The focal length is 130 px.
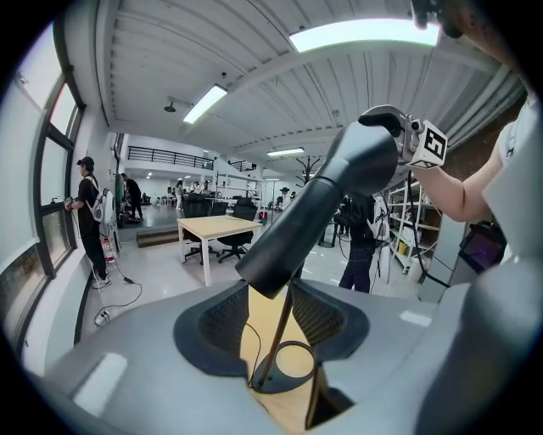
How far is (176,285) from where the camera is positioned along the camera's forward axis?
1373 mm

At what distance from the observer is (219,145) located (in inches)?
154.31

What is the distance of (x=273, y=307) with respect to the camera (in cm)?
49.7

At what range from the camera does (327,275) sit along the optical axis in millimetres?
2014

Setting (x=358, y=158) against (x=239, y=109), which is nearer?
(x=358, y=158)

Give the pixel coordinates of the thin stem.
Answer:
(276,341)

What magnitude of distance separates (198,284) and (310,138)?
3.589 m

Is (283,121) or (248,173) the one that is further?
(248,173)

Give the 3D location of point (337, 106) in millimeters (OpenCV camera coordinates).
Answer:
(1153, -1923, 1668)

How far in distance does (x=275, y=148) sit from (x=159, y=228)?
13.005ft

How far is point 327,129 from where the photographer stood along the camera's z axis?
2.438 meters

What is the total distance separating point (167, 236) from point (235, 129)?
10.575ft

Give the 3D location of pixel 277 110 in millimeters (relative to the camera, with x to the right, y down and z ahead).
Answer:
(117, -2074, 2057)

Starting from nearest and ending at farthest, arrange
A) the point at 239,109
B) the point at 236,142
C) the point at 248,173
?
the point at 239,109 → the point at 236,142 → the point at 248,173

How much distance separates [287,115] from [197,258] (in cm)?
330.8

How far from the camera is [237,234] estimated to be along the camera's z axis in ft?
6.967

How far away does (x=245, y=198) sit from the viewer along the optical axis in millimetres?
2428

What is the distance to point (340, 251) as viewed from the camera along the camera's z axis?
305.0 cm
